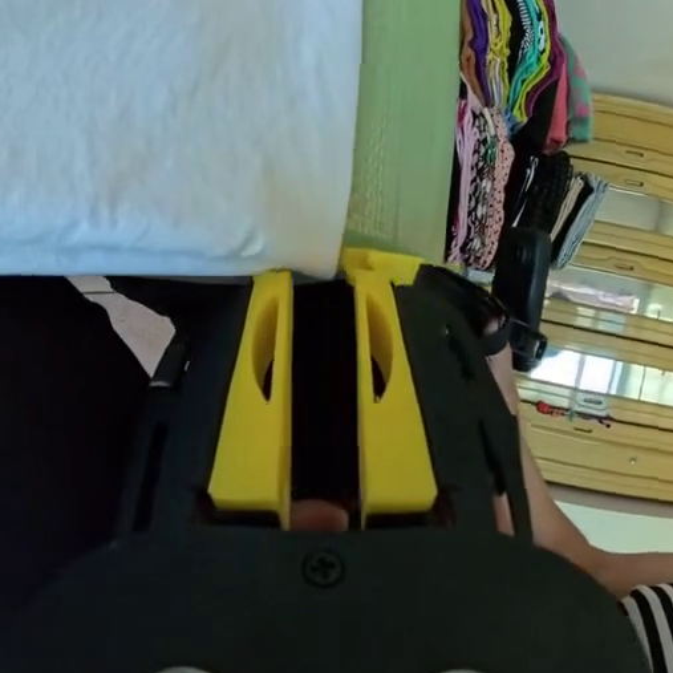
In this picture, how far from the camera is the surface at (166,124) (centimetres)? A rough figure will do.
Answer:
11 centimetres.
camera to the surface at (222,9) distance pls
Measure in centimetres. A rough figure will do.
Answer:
11 centimetres.
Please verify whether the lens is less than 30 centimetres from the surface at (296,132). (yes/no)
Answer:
Yes.
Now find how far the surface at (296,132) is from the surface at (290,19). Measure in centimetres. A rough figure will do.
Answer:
7 centimetres.
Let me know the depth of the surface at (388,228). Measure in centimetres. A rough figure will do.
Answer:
48 centimetres.
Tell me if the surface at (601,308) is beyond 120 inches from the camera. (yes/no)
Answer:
No.
